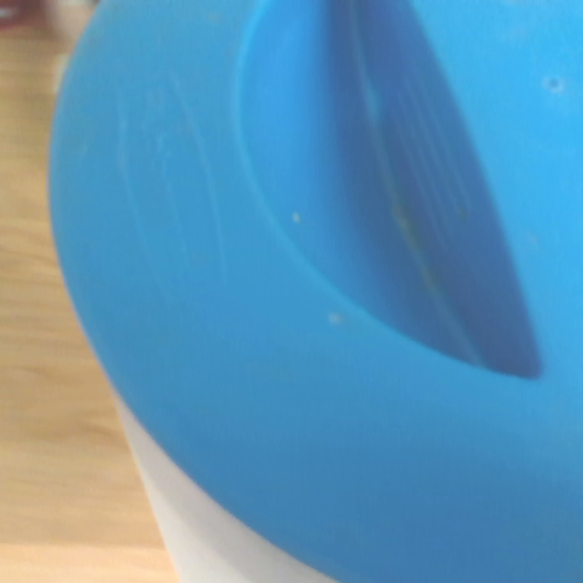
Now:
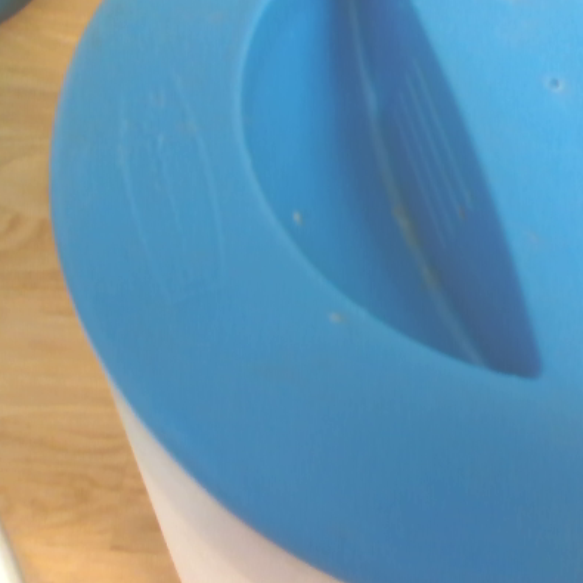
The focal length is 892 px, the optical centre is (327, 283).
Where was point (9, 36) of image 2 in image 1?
out of view
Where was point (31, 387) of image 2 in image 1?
out of view
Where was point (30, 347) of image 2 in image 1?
out of view
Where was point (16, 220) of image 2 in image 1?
out of view
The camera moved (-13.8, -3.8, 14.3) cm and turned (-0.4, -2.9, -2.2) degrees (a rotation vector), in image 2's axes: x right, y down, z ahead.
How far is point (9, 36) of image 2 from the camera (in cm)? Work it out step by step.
Match in image 1: out of view, so can't triangulate
Depth ≈ 47.1 cm
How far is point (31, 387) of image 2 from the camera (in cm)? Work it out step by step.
Match in image 1: out of view, so can't triangulate
Depth ≈ 38.0 cm
